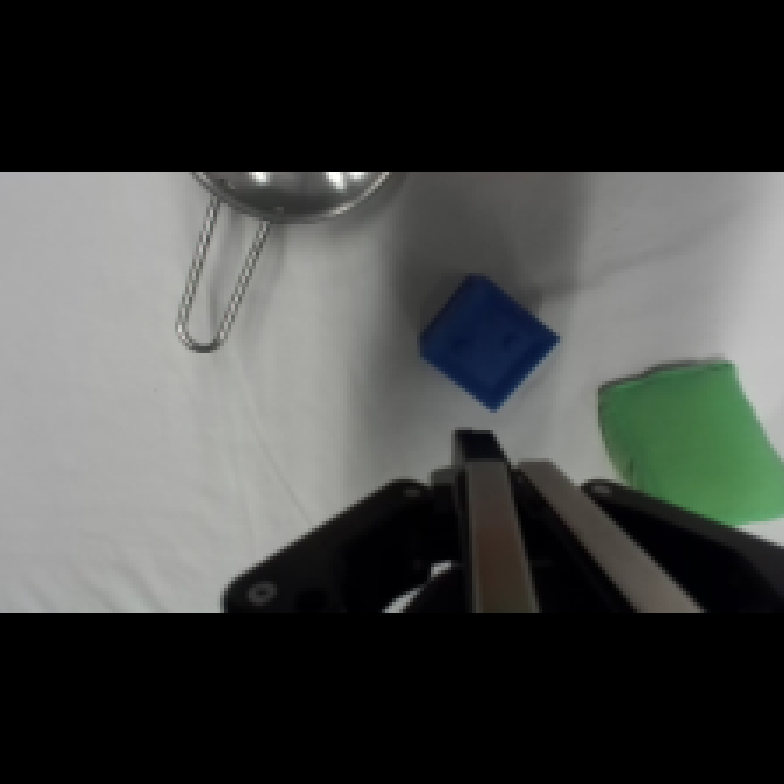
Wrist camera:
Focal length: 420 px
1. If the photo were cut vertically halfway between the blue cube located at (x=488, y=344) and the green block located at (x=691, y=439), would the blue cube located at (x=488, y=344) be on the right or left piece?
left
2. Would pulling the green block located at (x=691, y=439) to the left bring it closer to the centre of the photo?
yes
